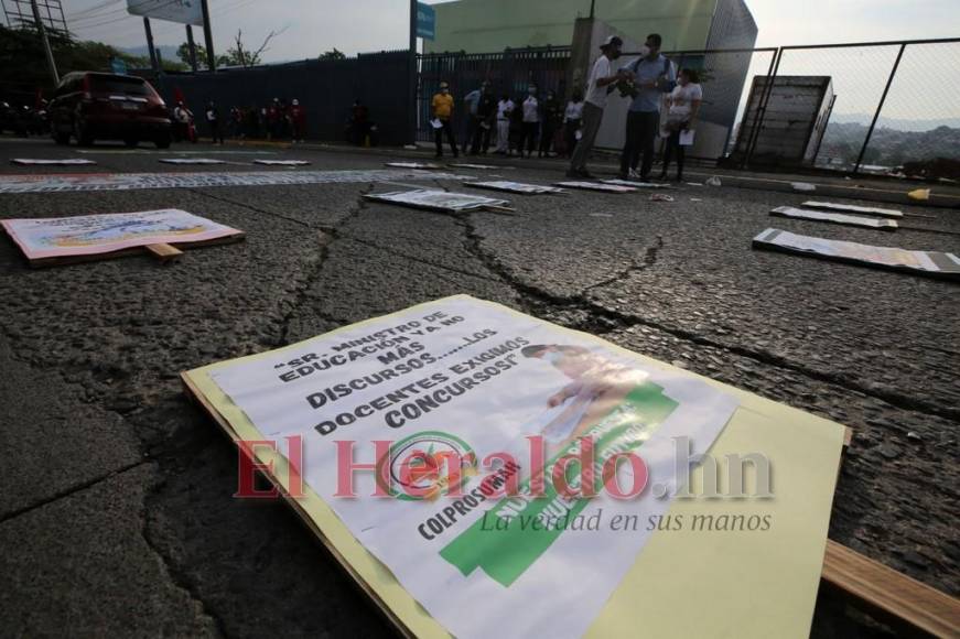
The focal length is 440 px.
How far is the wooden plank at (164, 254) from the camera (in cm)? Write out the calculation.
Edge pixels: (145, 245), (176, 259)
Physical span ≈ 11.3 cm
Span in pixels = √((176 − 145)² + (259 − 245)²) = 34 px
Depth = focal length × physical span / span in pixels = 440 × 11.3 / 34 = 146.2 cm
